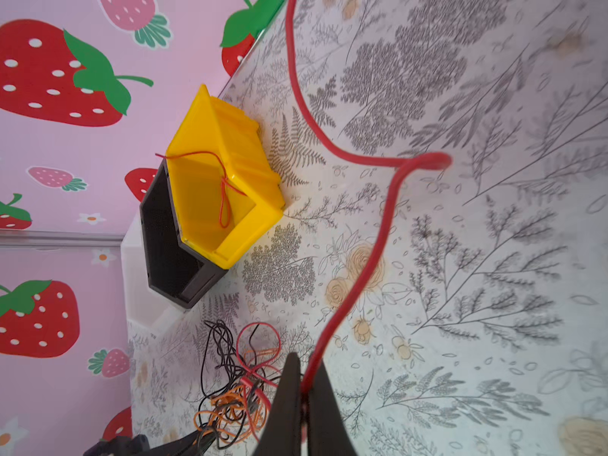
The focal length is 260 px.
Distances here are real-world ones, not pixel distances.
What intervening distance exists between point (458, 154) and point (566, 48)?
0.08m

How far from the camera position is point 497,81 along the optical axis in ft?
0.57

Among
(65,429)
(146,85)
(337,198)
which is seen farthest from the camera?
(65,429)

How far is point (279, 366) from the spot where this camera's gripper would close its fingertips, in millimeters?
235

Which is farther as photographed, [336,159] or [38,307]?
[38,307]

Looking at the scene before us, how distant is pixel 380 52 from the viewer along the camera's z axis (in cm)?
23.7

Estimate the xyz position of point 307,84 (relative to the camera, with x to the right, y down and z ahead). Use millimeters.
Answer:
(4, -159, 299)

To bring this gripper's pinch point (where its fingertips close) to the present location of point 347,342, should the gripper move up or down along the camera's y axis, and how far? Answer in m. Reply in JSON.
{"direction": "down", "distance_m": 0.053}

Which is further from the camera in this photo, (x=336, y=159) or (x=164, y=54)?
(x=164, y=54)

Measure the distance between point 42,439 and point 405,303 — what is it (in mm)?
829

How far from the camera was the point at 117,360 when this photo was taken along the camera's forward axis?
2.320 ft

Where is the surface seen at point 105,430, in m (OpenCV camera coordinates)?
(-0.485, 0.463, 0.638)

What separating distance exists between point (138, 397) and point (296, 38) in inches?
29.89

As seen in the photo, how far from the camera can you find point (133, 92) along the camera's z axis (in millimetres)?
428

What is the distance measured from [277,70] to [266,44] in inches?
2.10

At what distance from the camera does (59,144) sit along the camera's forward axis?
477 mm

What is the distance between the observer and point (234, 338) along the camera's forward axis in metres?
0.37

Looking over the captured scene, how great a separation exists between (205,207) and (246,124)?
0.12m

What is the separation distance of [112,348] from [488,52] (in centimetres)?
94.3

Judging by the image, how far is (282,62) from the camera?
331 mm

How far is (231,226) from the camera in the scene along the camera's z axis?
367mm

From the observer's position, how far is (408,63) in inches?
8.61

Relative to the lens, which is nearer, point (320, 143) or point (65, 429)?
point (320, 143)

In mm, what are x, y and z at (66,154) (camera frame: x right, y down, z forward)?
(-466, -136, 502)

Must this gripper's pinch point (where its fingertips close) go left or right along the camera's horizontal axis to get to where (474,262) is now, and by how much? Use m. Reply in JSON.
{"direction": "right", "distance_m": 0.121}

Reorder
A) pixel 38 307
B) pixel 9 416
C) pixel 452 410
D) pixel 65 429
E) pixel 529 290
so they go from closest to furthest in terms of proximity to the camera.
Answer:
1. pixel 529 290
2. pixel 452 410
3. pixel 9 416
4. pixel 65 429
5. pixel 38 307

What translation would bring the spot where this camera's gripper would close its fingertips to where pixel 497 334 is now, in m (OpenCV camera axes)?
(0.128, 0.017, 0.074)
